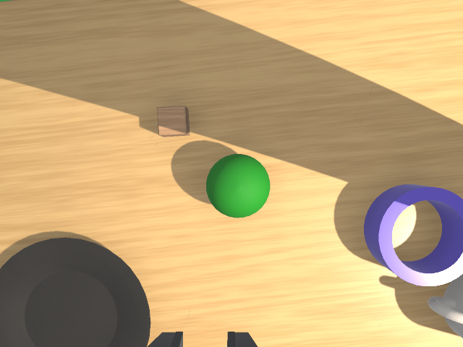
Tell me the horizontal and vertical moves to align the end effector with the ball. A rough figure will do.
13 millimetres right and 27 millimetres up in the gripper's own frame.

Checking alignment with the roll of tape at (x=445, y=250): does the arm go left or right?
For the roll of tape, it's right.

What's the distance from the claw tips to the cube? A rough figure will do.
Around 312 millimetres, I'd say.

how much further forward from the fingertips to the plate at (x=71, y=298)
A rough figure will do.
Still 314 millimetres.

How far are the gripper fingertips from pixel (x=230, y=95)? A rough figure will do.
Around 347 millimetres, I'd say.

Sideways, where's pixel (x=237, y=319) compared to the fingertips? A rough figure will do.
For pixel (x=237, y=319): 13 millimetres right.

